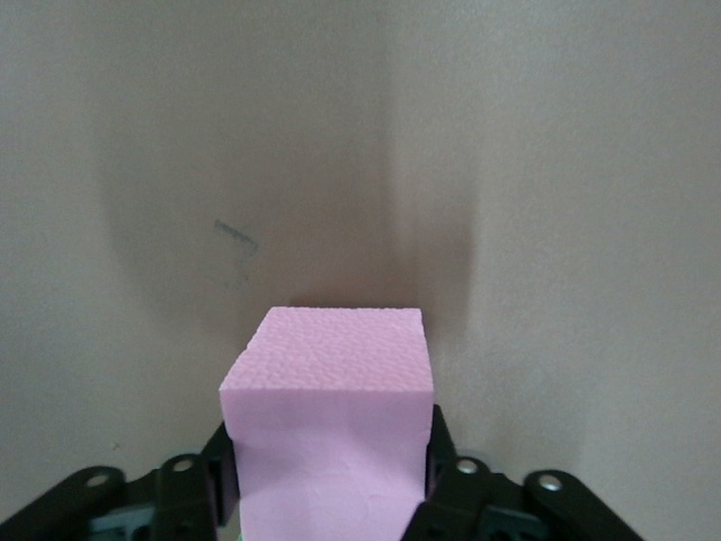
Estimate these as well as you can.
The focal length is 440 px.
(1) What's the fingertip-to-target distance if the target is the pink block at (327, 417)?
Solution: around 0.05 m
